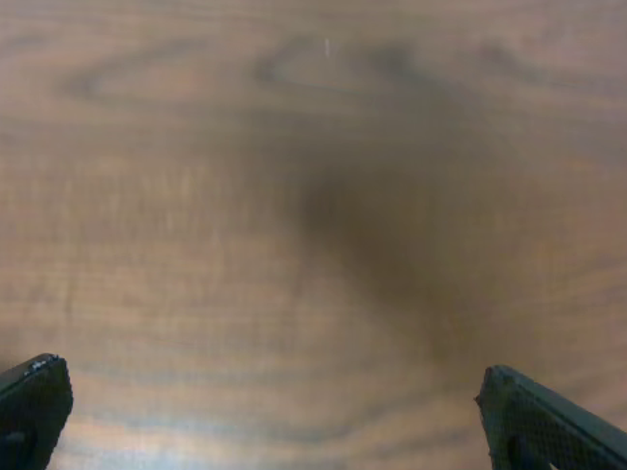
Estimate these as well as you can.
Relative to the camera, point <509, 82> sits at a depth of 326 mm.
From the lens, point <107, 164> is about 281 mm away.
For point <200, 302> versus point <531, 31>, closer to the camera is point <200, 302>.
The camera is separated from point <529, 248> by 293 mm.
The distance separating point <529, 248> and point <509, 82> is roughly 122 mm.
